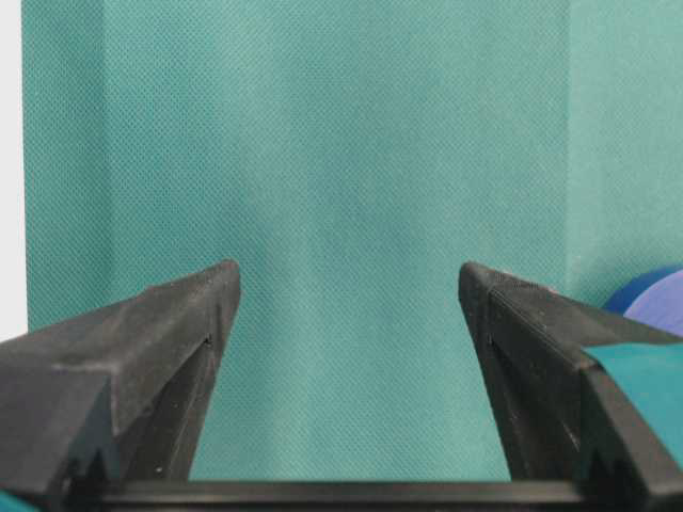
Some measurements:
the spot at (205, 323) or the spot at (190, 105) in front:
the spot at (205, 323)
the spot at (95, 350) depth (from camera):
10.2 centimetres
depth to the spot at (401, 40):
22.6 centimetres
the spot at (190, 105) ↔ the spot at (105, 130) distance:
2.9 centimetres
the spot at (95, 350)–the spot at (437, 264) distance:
14.2 centimetres
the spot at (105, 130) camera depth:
22.2 centimetres
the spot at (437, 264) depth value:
22.5 centimetres
